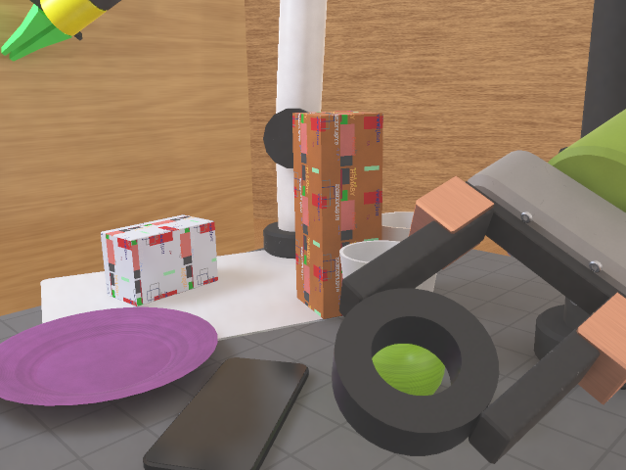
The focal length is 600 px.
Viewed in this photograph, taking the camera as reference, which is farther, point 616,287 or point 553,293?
point 553,293

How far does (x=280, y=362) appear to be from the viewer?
0.524 metres

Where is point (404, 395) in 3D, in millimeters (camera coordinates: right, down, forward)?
(31, 54, 202)

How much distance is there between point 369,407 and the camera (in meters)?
0.198

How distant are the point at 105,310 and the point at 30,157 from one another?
43.6cm

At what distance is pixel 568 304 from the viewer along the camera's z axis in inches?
20.50

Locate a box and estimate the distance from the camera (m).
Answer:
[158, 258], 0.692 m

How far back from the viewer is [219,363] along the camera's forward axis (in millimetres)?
542

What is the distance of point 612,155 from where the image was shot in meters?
0.253

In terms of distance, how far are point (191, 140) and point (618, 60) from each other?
2.715 ft

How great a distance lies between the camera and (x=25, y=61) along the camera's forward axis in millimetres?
910

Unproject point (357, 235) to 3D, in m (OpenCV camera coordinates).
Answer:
(0.046, 0.001, 0.628)

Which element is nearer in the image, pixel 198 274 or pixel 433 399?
pixel 433 399

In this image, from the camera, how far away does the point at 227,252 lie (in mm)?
1244

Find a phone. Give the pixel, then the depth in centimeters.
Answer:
(231, 418), 43.8 centimeters

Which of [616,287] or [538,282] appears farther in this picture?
[538,282]

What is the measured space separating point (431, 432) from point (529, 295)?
55.2 cm

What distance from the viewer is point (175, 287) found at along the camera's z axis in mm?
716

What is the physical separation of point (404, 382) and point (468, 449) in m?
0.061
